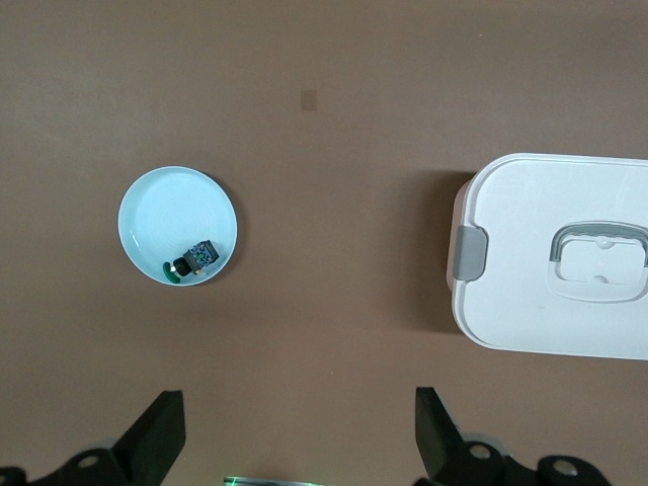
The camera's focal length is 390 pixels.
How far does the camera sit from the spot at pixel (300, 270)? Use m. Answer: 0.625 meters.
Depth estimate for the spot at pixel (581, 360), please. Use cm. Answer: 63.6 centimeters.
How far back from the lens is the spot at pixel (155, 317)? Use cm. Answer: 64.4 centimeters.
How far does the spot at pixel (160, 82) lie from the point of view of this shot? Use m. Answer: 0.583 meters.
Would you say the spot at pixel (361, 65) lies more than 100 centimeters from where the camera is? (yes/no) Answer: No.
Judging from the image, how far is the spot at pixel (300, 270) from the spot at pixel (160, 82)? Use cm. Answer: 35.4 centimeters.
